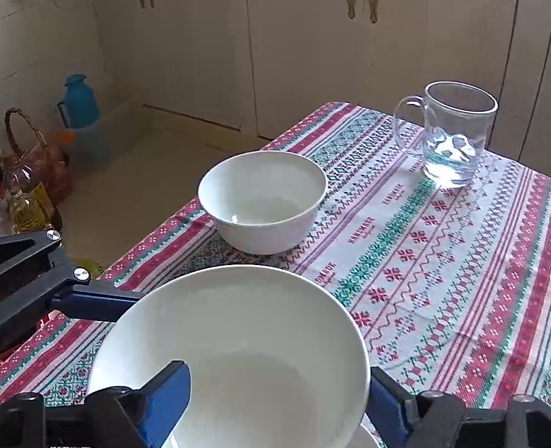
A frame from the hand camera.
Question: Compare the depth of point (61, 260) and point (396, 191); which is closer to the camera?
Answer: point (61, 260)

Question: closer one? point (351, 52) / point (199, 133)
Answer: point (351, 52)

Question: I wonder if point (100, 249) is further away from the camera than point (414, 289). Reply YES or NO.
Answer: YES

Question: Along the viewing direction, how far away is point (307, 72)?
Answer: roughly 45.8 inches

